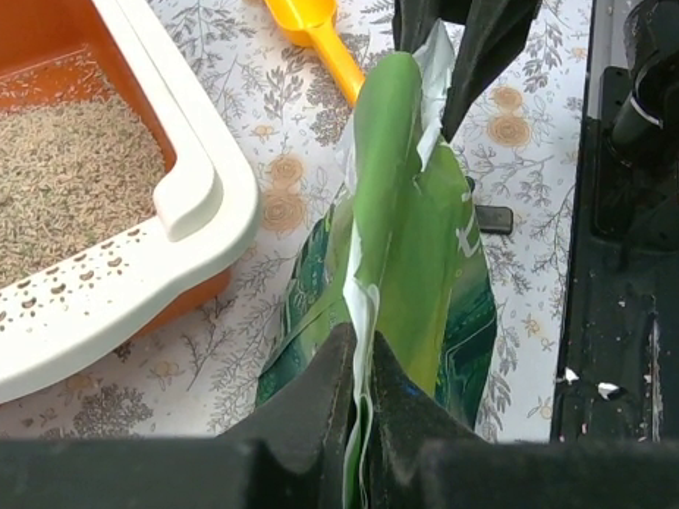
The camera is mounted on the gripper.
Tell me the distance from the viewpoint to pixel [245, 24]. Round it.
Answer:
~0.59 metres
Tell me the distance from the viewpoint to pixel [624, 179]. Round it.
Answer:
~0.48 metres
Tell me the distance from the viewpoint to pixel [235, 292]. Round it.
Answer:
~0.44 metres
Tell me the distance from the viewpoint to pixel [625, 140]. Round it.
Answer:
~0.47 metres
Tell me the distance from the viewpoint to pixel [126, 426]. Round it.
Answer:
~0.39 metres
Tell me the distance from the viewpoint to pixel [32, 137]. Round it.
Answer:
~0.49 metres
